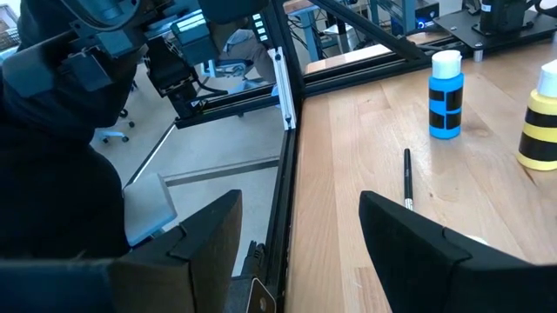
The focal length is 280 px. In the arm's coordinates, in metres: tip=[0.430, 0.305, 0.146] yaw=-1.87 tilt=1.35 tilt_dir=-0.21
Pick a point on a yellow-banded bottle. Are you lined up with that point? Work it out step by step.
Yellow-banded bottle: at (536, 156)
Where the gripper would land if lowered vertically: below the picture
Error right in the picture ≈ 0.189 m
Error up in the picture ≈ 0.136 m
Picture right, in the arm's axes = (cos(yaw), sin(yaw)) = (cos(-1.87), sin(-1.87)) = (-0.295, -0.956)
Picture up, in the arm's axes = (-sin(yaw), cos(yaw)) = (0.956, -0.295)
Move = error right × picture right + error up × picture up = 0.189 × (-0.295, -0.956) + 0.136 × (0.956, -0.295) = (0.074, -0.221) m
New position = tip + move = (0.430, 0.305) + (0.074, -0.221) = (0.504, 0.084) m
Distance to move = √(0.074² + (-0.221)²) = 0.233 m
Lined up (within 0.02 m)? 0.233 ≥ 0.02, so no
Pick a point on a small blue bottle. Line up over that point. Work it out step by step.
Small blue bottle: at (447, 77)
Where the gripper would land if lowered vertically: below the picture
Error right in the picture ≈ 0.151 m
Error up in the picture ≈ 0.216 m
Picture right, in the arm's axes = (cos(yaw), sin(yaw)) = (cos(-1.87), sin(-1.87)) = (-0.295, -0.956)
Picture up, in the arm's axes = (-sin(yaw), cos(yaw)) = (0.956, -0.295)
Move = error right × picture right + error up × picture up = 0.151 × (-0.295, -0.956) + 0.216 × (0.956, -0.295) = (0.162, -0.208) m
New position = tip + move = (0.430, 0.305) + (0.162, -0.208) = (0.592, 0.097) m
Distance to move = √(0.162² + (-0.208)²) = 0.264 m
Lined up before the move (within 0.02 m)? 0.264 ≥ 0.02, so no
